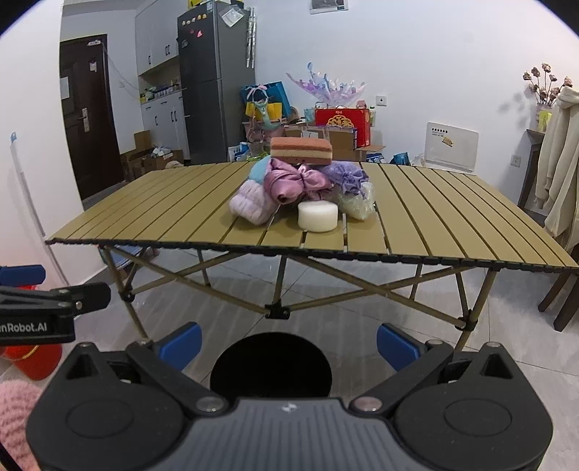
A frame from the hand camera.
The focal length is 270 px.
Find which of the slatted tan table at pixel 452,225 and the point at 137,67 lies farther from the camera. Reply in plain English. (Use 'can't see it' if it's out of view.)
Answer: The point at 137,67 is more distant.
Locate a brown layered sponge with one point. (Use 'can't see it' if it's out of view.)
Answer: 301,149
Locate a white round sponge and estimate the distance from the camera (inches). (Use 'can't see it' if it's out of view.)
Answer: 317,216, 15.2 in
